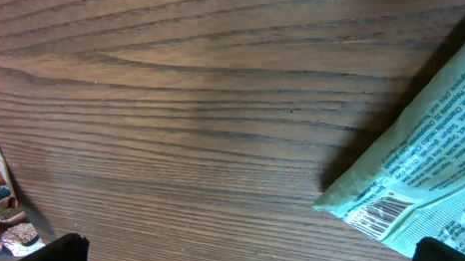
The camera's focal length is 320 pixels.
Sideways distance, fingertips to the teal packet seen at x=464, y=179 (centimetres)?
Around 7.4 centimetres to the right.
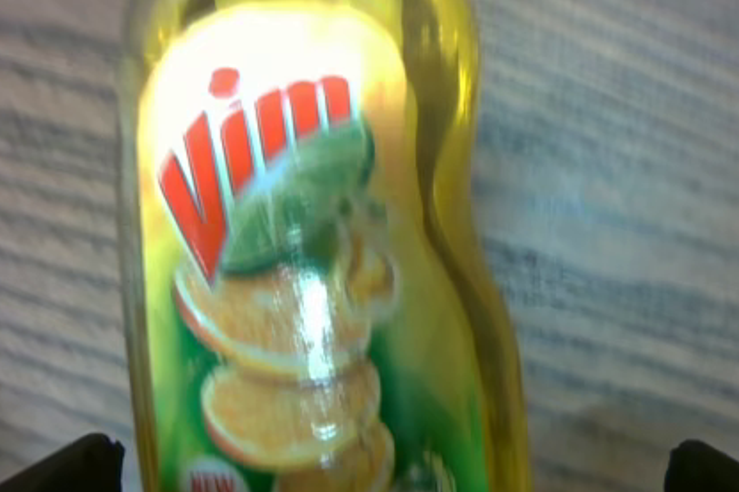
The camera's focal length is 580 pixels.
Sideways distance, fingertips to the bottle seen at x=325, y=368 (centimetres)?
Around 1.1 centimetres to the left.
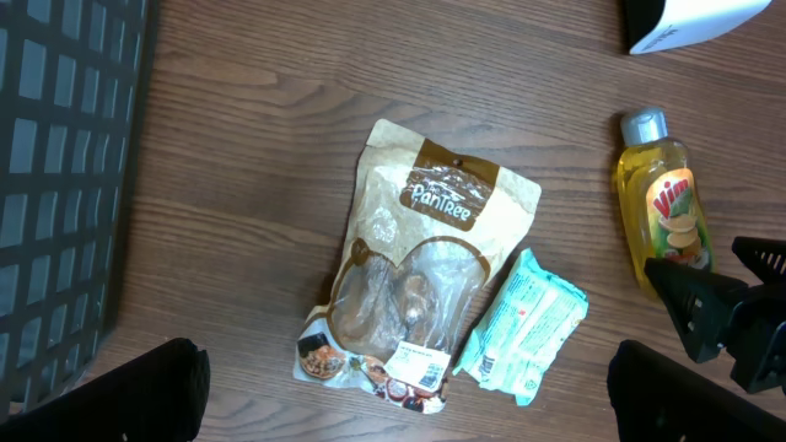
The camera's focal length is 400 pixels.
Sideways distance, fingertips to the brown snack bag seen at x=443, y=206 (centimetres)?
Around 4.1 centimetres to the right.
